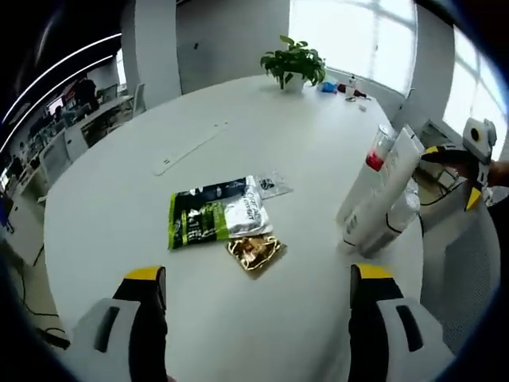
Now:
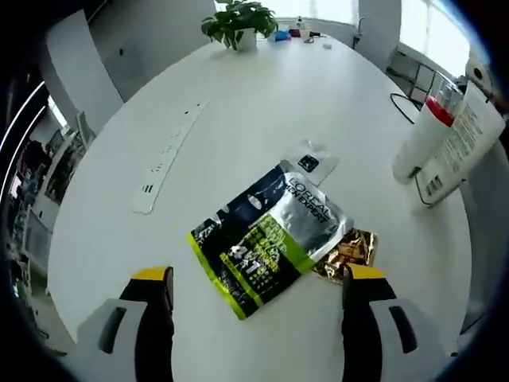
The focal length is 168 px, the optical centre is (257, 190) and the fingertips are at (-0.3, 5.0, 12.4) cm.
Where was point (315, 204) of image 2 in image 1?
[252, 207]
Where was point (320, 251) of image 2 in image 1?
[236, 234]
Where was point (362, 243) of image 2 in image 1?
[270, 245]
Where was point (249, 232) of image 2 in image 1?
[204, 205]
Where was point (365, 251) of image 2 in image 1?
[269, 252]
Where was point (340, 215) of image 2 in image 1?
[266, 222]
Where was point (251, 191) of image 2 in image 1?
[222, 185]
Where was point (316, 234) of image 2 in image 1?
[241, 224]
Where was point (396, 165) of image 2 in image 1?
[340, 211]
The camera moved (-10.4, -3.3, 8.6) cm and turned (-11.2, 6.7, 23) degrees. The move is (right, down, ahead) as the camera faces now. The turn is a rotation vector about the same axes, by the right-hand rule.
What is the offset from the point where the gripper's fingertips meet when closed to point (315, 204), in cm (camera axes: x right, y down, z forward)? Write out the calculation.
Match in image 1: (252, 207)
Lens distortion: small
Without the rotation = (252, 207) rotated by (11.2, -6.7, -23) degrees = (233, 179)
Shift in x = 233 - 315 = -82 px
Pixels from centre = 233 - 257 = -24 px
Depth = (focal length · move right - pixels from centre · move ahead) / shift = (168 · (-10.4) - (-24) · 8.6) / (-82) = (-1747.2 - (-206.4)) / (-82) = -1540.8 / (-82) = 18.8 cm
Right of the camera ≈ 6.7 cm
Down from the camera ≈ 1.7 cm
From the fingertips = (right, down, depth) - fingertips = (6.7, 1.7, 18.8) - (-0.3, 5.0, 12.4) = (7.0, -3.3, 6.4) cm
Between the fingers? no
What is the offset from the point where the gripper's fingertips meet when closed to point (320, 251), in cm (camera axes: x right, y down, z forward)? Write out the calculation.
Match in image 1: (236, 234)
Lens distortion: small
Without the rotation = (236, 234) rotated by (11.2, -6.7, -23) degrees = (229, 210)
Shift in x = 229 - 320 = -91 px
Pixels from centre = 229 - 257 = -28 px
Depth = (focal length · move right - pixels from centre · move ahead) / shift = (168 · (-10.4) - (-28) · 8.6) / (-91) = (-1747.2 - (-240.8)) / (-91) = -1506.4 / (-91) = 16.6 cm
Right of the camera ≈ 6.8 cm
Down from the camera ≈ 6.6 cm
From the fingertips = (right, down, depth) - fingertips = (6.8, 6.6, 16.6) - (-0.3, 5.0, 12.4) = (7.1, 1.6, 4.2) cm
Between the fingers? no
